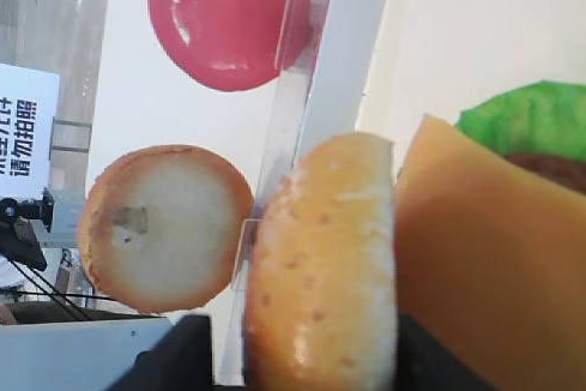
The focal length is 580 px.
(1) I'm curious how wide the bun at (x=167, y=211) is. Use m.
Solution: 0.082 m wide.
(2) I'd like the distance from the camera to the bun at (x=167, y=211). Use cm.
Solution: Depth: 30.6 cm.
